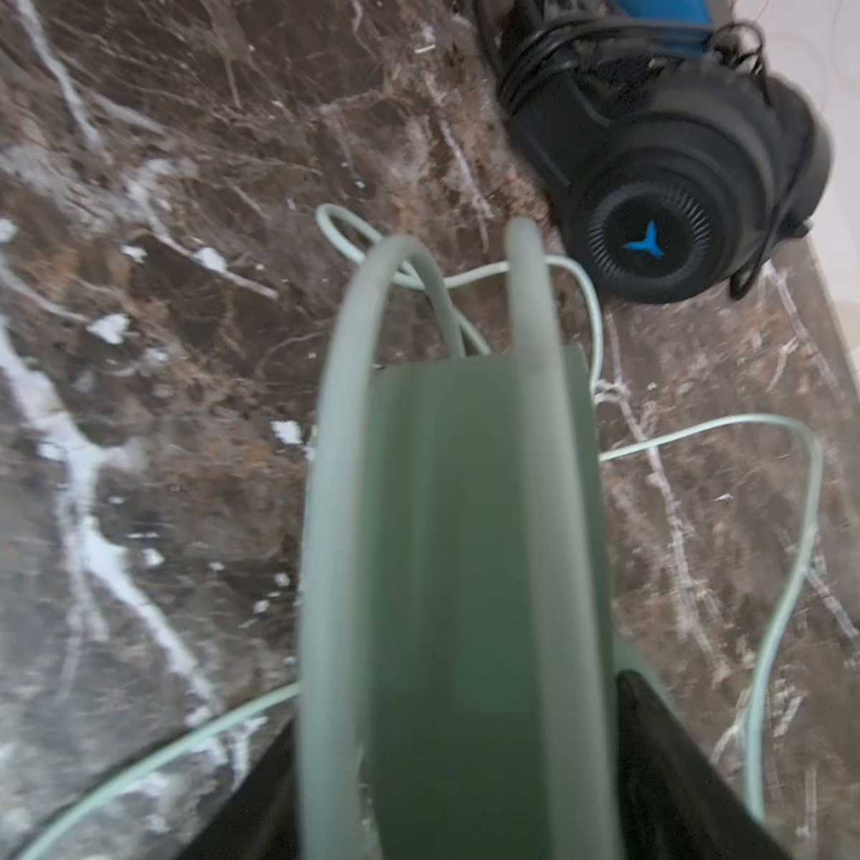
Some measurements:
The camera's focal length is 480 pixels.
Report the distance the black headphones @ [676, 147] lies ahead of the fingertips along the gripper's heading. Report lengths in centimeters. 16.6cm more.
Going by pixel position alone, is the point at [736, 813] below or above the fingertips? The point at [736, 813] appears below the fingertips in the image.
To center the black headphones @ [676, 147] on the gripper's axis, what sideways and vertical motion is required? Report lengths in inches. Shift 3.3in right and 3.7in up.
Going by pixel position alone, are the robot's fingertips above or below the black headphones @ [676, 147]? The robot's fingertips appear below the black headphones @ [676, 147] in the photo.
